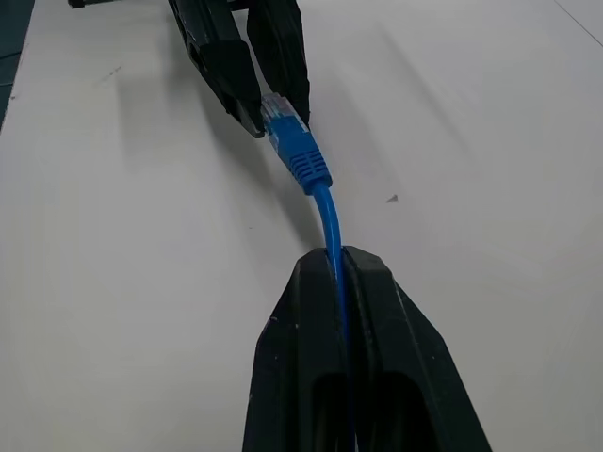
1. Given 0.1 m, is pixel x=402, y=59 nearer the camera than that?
No
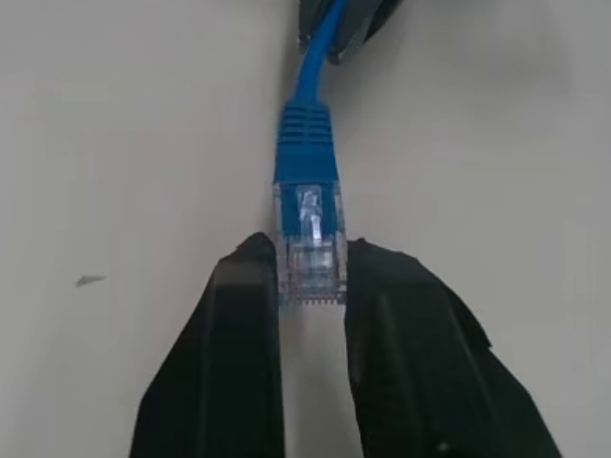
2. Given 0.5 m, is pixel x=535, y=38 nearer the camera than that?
Yes
